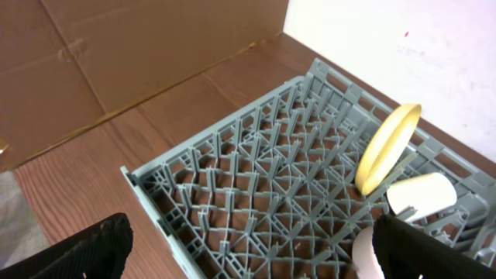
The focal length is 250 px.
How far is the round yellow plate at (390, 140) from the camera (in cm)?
40.4
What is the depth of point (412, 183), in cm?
44.5
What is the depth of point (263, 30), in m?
0.78
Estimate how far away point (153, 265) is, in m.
0.41
